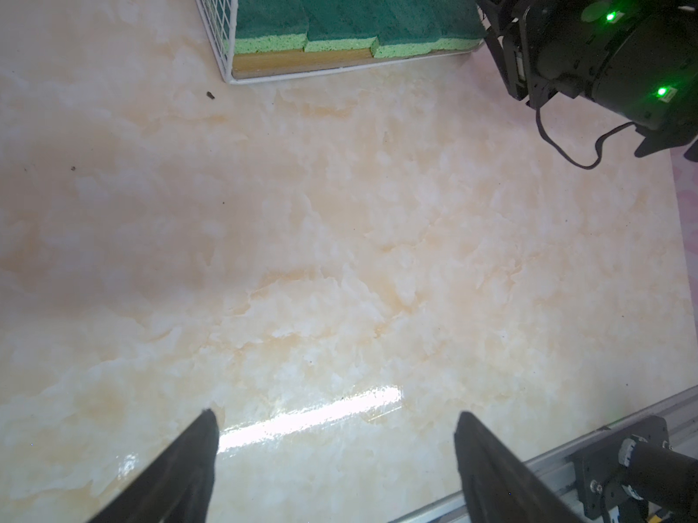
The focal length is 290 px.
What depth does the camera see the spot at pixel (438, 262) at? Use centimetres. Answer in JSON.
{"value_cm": 31}
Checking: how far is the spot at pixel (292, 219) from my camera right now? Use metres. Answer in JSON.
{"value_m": 0.25}
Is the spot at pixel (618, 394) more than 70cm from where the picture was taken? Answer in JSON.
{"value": false}
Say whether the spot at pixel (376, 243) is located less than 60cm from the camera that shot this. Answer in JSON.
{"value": true}
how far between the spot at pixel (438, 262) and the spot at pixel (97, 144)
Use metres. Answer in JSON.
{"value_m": 0.30}
